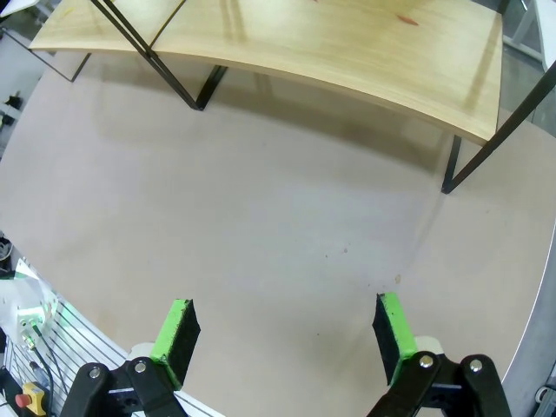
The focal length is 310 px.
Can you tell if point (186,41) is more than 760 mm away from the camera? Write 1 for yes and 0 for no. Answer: 0
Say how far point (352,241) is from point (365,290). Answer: approx. 67 mm
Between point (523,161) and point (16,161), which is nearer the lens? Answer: point (523,161)
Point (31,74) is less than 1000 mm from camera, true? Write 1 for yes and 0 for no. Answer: 0
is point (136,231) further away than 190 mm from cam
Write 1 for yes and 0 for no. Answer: 1
